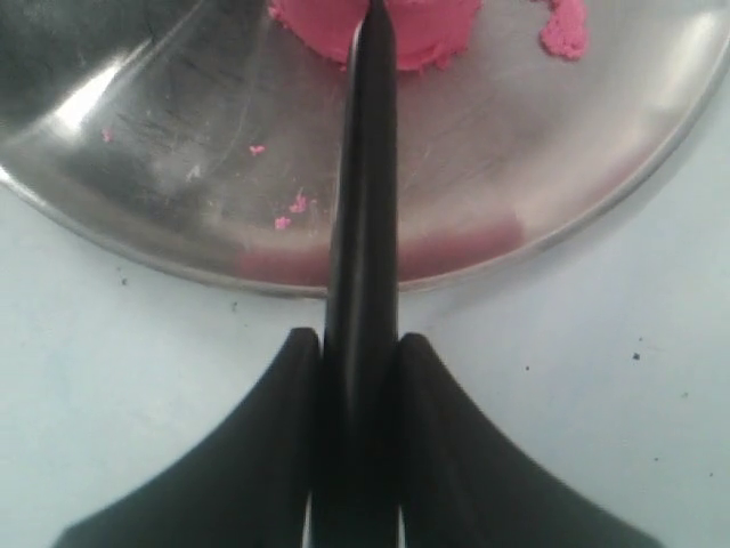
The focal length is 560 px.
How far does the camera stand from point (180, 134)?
6.39 inches

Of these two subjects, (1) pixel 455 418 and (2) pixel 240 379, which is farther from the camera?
(2) pixel 240 379

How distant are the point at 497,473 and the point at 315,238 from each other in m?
0.094

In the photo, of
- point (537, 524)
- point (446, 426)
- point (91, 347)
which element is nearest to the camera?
point (537, 524)

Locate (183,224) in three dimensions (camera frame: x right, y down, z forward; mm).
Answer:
(-50, -6, 157)

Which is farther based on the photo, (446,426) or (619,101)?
(619,101)

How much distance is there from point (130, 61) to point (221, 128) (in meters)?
0.033

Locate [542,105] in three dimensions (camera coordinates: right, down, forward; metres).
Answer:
(0.054, -0.042, 0.169)

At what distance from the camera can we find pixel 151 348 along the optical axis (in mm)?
158

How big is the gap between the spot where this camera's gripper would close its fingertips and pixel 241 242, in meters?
0.060

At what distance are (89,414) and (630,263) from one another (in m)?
0.160

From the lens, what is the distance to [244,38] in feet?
0.549

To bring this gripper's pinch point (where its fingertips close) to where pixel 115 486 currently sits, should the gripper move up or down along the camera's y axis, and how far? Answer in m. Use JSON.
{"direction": "down", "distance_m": 0.033}

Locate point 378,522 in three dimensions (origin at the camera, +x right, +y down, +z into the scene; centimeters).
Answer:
(0.3, 4.8, 9.7)

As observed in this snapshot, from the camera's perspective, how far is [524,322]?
0.540 feet

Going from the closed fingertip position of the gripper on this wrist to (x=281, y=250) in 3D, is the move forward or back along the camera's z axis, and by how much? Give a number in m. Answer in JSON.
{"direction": "forward", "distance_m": 0.037}

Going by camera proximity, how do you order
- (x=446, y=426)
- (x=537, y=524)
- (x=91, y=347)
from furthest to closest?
(x=91, y=347) > (x=446, y=426) > (x=537, y=524)

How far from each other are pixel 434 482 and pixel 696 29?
16.2cm

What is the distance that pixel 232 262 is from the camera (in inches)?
6.13

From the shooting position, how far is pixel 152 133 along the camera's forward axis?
16.2 cm

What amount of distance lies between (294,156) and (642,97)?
106 mm

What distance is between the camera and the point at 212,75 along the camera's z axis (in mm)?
166

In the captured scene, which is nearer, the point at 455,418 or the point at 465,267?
the point at 455,418

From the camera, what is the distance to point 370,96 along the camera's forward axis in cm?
12.4

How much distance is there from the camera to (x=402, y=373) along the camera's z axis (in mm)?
110

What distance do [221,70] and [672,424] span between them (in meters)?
0.166

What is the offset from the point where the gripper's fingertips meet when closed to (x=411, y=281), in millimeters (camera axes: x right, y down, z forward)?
(14, -22, 37)
